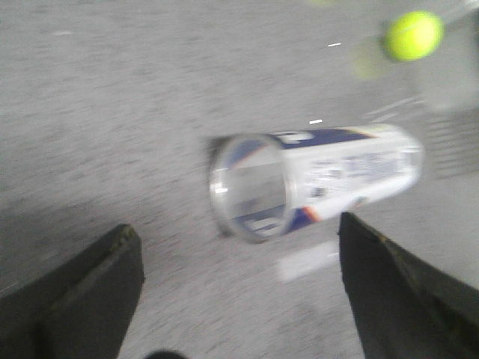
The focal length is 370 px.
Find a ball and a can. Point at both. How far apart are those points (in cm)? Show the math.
Ball: at (415, 35), depth ~ 49.9 cm
Can: at (295, 185), depth ~ 22.9 cm
Gap across the image ~ 27.4 cm
Depth gap = 49.9 - 22.9 = 27.0 cm
Distance = sqrt(gap across the image**2 + depth gap**2) = sqrt(27.4**2 + 27.0**2) = 38.5 cm
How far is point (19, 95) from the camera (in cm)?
21.0
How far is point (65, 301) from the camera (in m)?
0.071
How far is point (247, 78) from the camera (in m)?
0.333
